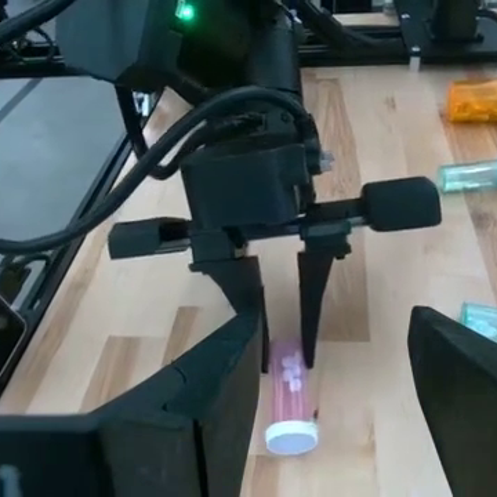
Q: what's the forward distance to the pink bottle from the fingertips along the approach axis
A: 0.091 m
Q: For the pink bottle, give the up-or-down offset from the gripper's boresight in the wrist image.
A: down: 0.114 m
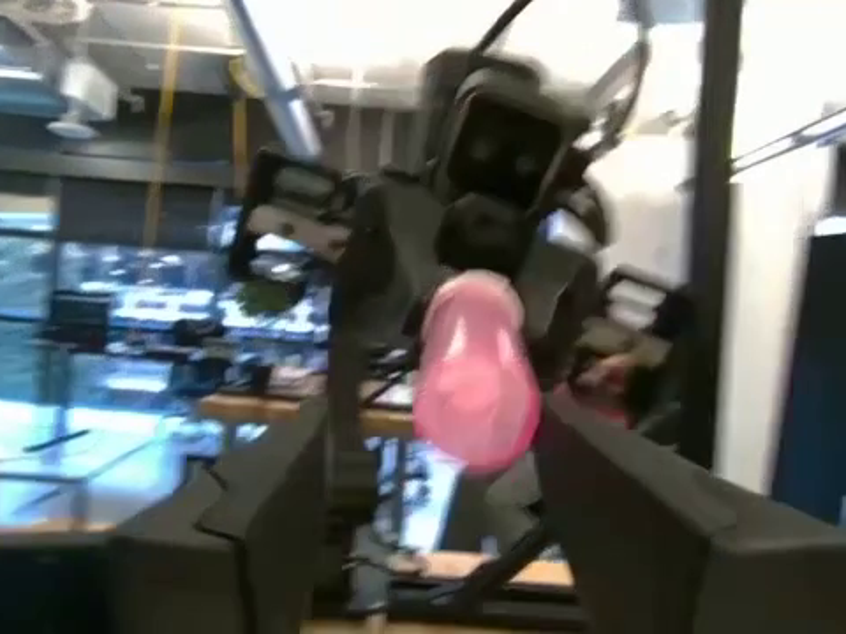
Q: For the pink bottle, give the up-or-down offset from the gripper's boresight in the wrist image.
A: up: 0.006 m
